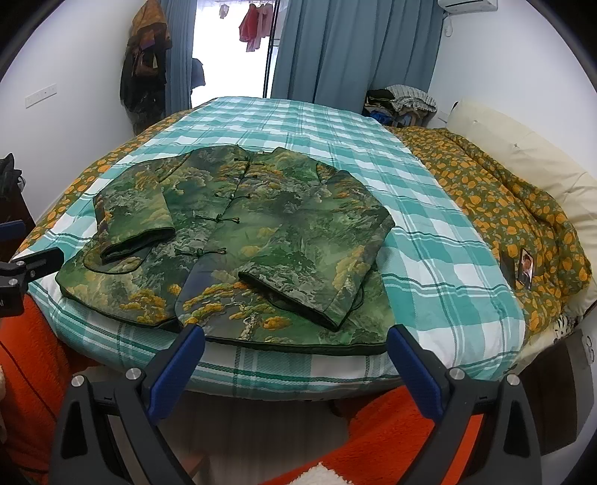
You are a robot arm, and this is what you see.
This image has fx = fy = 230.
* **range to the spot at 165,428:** 49.8 centimetres
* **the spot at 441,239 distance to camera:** 51.6 centimetres
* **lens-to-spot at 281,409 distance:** 62.1 centimetres
